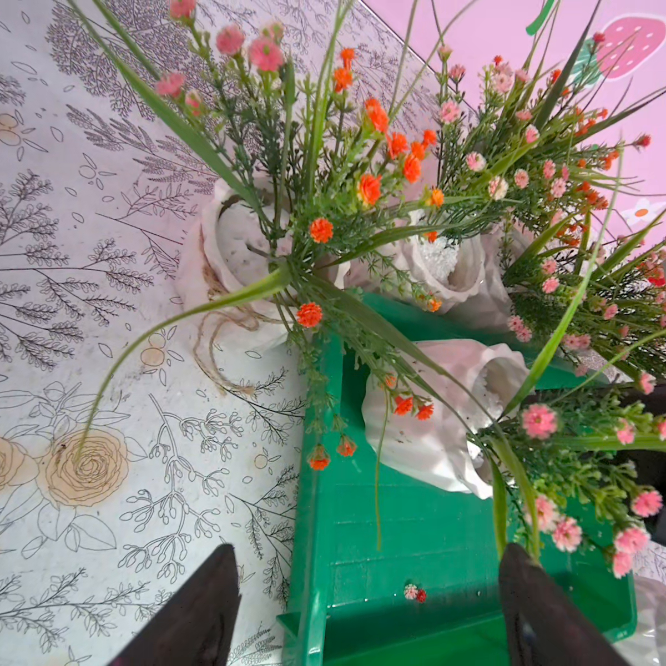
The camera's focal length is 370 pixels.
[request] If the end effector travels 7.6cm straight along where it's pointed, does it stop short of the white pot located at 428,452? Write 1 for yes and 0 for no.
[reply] 1
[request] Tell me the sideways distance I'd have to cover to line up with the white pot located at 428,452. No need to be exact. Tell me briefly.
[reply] Close to 3cm right.
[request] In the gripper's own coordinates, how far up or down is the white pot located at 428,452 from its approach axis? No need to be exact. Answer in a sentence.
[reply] Shift 7cm down.
